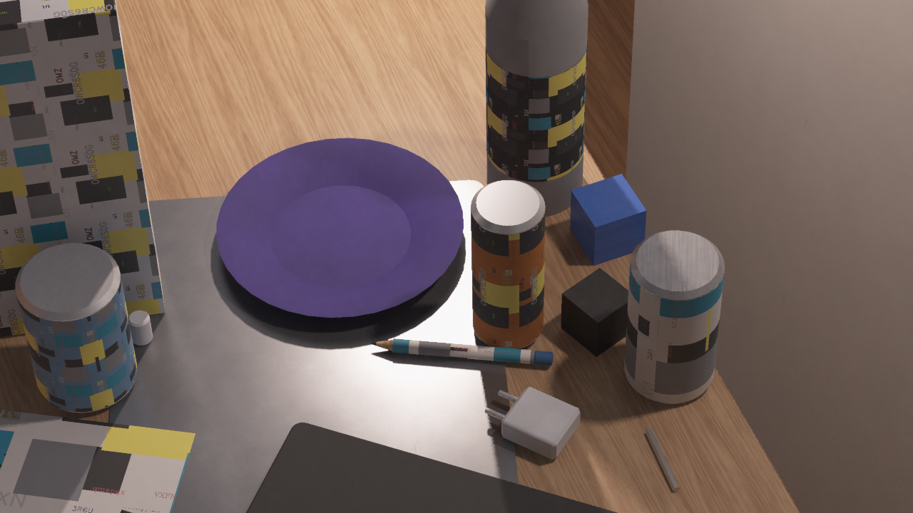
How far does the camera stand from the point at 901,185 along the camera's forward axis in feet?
6.347

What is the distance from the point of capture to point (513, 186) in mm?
1677

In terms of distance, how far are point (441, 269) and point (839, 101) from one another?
0.430m

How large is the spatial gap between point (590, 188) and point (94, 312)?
402mm

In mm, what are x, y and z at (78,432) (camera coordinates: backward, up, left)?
(-1703, -127, 274)

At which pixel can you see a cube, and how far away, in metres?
(607, 219), 1.781 metres

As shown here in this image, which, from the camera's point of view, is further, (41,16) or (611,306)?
(611,306)

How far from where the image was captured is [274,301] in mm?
1764

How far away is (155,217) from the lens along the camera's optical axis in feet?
6.062

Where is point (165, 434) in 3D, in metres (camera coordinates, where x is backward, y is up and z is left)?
(-1.700, -0.129, 0.211)

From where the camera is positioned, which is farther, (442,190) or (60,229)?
(442,190)

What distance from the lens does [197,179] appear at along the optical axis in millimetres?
1878

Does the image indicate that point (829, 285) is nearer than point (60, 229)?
No

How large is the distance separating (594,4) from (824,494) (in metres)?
1.207

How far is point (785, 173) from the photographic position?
2.171 m

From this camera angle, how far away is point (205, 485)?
5.472 feet

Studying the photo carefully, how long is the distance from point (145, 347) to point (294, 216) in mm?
167

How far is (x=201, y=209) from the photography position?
1.853 meters
